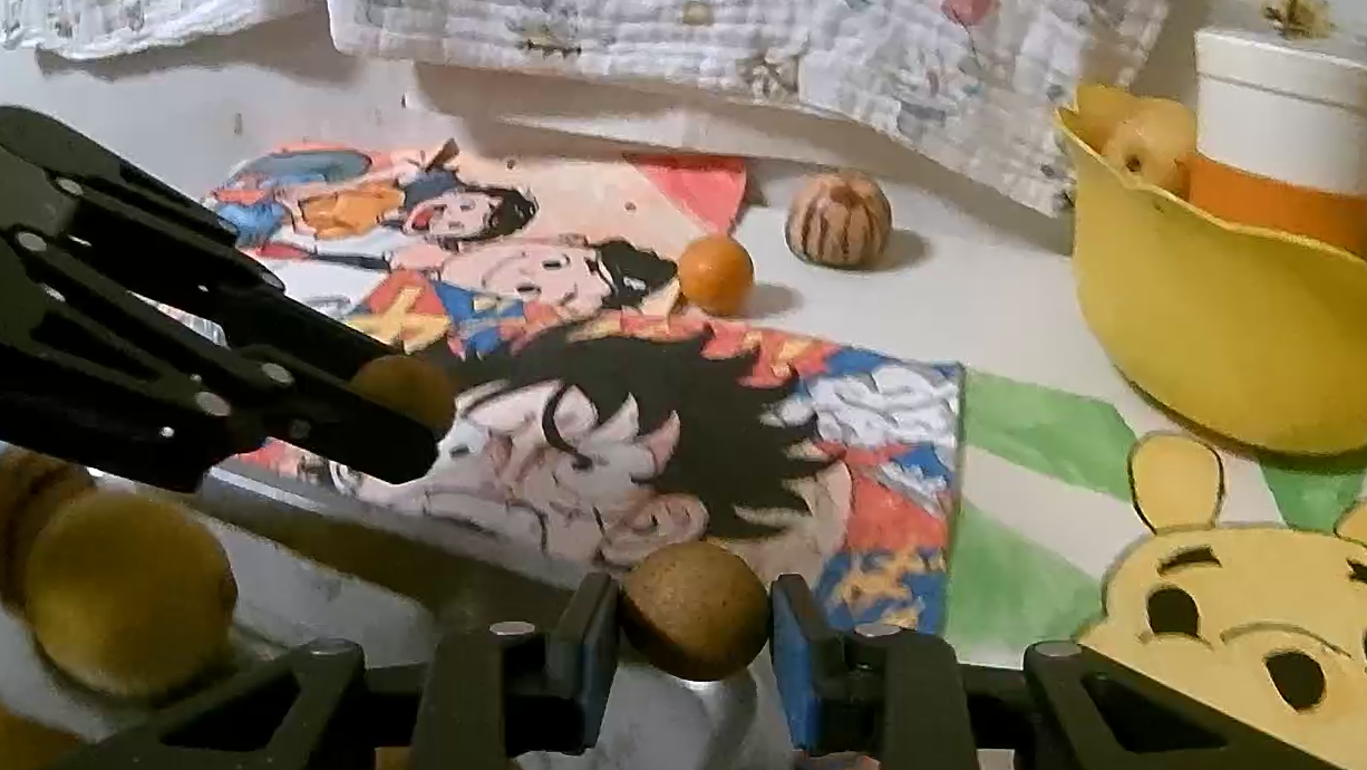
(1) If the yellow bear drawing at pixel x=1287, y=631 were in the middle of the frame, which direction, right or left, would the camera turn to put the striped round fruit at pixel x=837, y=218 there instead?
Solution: left
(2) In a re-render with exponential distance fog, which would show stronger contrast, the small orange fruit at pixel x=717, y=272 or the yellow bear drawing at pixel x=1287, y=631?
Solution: the yellow bear drawing
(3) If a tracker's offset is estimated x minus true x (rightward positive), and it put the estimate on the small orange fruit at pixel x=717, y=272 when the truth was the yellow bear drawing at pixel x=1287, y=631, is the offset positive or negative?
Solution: negative
